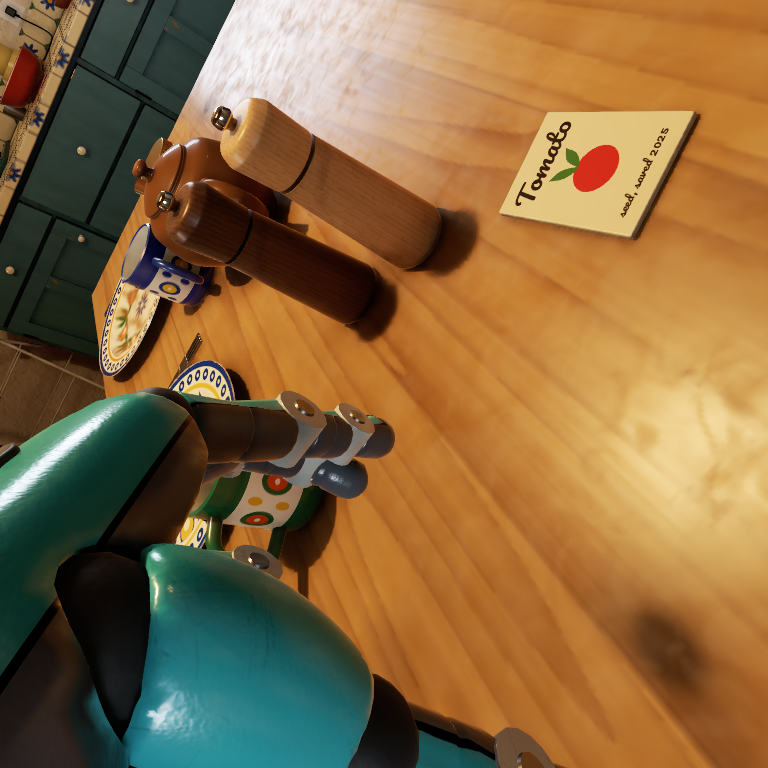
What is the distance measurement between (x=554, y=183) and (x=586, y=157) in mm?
24

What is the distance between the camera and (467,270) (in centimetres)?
43.7

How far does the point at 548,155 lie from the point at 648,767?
34.3 cm

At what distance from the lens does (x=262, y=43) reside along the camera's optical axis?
3.050 feet

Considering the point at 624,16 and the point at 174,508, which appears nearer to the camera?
the point at 174,508

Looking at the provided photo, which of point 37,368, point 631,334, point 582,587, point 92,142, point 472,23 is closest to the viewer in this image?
point 582,587

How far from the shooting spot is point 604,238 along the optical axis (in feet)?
1.171

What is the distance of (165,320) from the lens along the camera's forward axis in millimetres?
894

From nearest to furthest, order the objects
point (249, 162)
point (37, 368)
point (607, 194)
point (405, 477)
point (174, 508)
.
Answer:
point (174, 508) → point (607, 194) → point (249, 162) → point (405, 477) → point (37, 368)

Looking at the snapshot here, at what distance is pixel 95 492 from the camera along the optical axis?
6.2 cm

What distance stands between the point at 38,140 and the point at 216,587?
2660mm

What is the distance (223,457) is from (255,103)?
34.3 cm

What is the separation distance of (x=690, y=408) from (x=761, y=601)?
3.46 inches

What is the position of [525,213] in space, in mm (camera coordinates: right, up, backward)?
(93, 112, -404)

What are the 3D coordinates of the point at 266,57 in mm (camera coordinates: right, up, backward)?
(-171, 476, -897)

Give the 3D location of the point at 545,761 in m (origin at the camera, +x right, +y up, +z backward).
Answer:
(0.020, -0.047, -0.077)

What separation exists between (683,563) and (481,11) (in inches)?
18.35

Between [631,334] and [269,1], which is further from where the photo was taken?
[269,1]

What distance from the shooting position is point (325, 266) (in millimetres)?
482

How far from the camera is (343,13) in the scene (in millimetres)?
734

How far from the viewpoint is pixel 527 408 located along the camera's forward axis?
14.29 inches

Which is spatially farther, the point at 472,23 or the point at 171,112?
the point at 171,112

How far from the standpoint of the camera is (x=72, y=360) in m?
3.320
